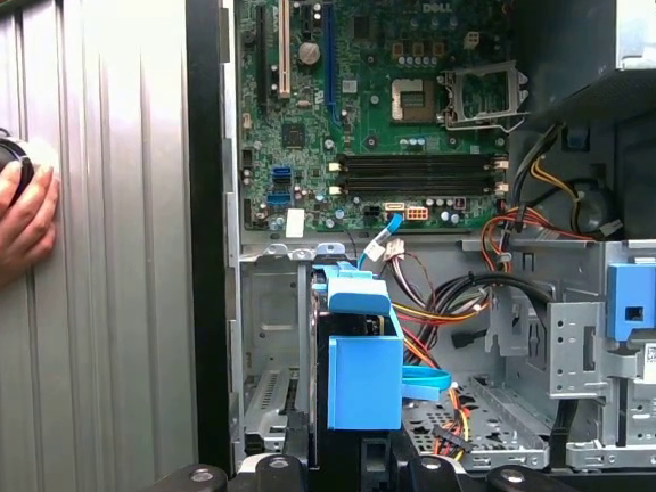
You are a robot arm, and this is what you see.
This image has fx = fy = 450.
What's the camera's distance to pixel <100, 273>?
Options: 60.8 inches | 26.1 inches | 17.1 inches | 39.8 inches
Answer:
17.1 inches
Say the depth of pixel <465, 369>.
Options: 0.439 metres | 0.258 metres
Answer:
0.439 metres
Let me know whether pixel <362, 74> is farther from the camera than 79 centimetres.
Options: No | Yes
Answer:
No
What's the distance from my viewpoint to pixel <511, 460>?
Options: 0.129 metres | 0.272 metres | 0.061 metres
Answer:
0.272 metres
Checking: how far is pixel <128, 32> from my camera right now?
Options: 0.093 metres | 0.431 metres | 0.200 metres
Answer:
0.431 metres
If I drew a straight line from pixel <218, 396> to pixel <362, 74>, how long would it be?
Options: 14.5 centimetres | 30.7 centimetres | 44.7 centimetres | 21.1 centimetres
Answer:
30.7 centimetres
